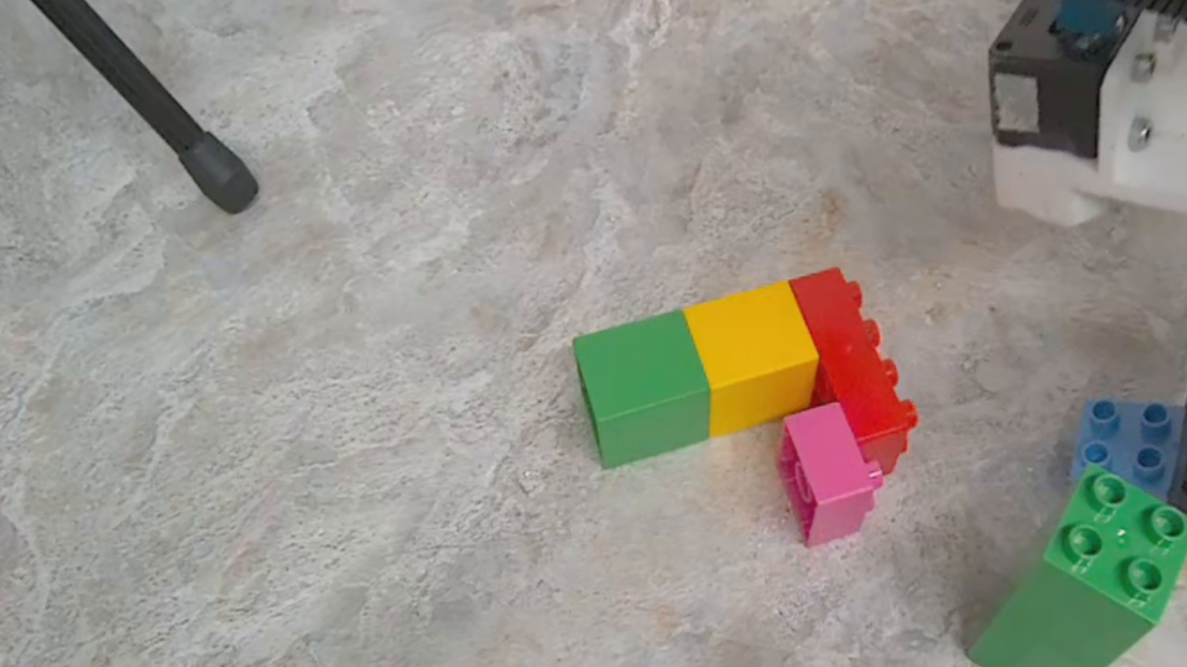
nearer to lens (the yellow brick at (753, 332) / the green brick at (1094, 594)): the green brick
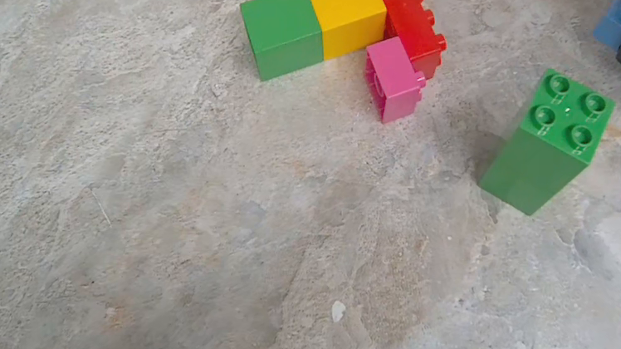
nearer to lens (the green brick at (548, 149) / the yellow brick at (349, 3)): the green brick
